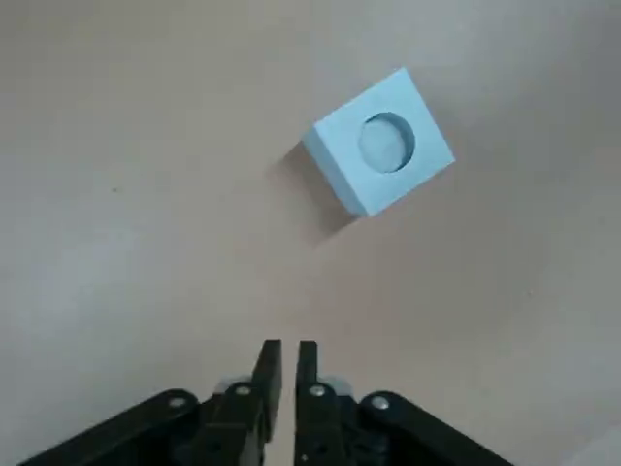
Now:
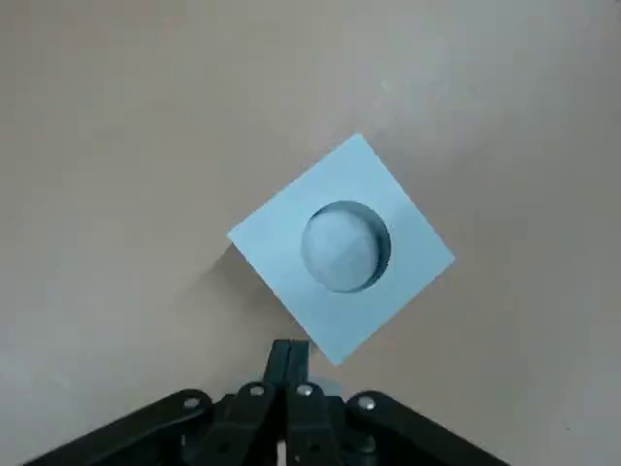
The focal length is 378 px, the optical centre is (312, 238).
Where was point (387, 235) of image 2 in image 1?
[413, 139]
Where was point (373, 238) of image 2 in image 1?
[403, 141]
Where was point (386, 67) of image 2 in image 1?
[426, 20]
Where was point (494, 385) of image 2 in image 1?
[471, 264]
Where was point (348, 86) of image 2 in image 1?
[396, 33]
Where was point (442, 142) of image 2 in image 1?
[460, 83]
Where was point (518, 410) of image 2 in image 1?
[485, 283]
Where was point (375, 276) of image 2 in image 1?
[402, 164]
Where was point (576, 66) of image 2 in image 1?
[574, 31]
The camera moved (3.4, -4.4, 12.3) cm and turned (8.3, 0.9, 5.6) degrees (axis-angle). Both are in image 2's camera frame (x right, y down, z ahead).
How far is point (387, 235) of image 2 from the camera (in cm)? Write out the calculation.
Match in image 1: (413, 139)
Lens distortion: small
Corrected for the turn = (413, 139) rotated by (-8.3, -0.9, -5.6) degrees = (397, 187)
Parallax in y = 187 - 235 = -48 px
Pixels from centre = 187 - 238 = -51 px
Depth = (focal length * move down - pixels from centre * move ahead) / parallax = (378 * (-4.4) - (-51) * 12.3) / (-48) = (-1663.2 - (-627.3)) / (-48) = -1035.9 / (-48) = 21.6 cm
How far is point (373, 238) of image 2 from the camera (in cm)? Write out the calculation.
Match in image 1: (403, 141)
Lens distortion: small
Corrected for the turn = (403, 141) rotated by (-8.3, -0.9, -5.6) degrees = (387, 190)
Parallax in y = 190 - 238 = -48 px
Pixels from centre = 190 - 238 = -48 px
Depth = (focal length * move down - pixels from centre * move ahead) / parallax = (378 * (-4.4) - (-48) * 12.3) / (-48) = (-1663.2 - (-590.4)) / (-48) = -1072.8 / (-48) = 22.3 cm
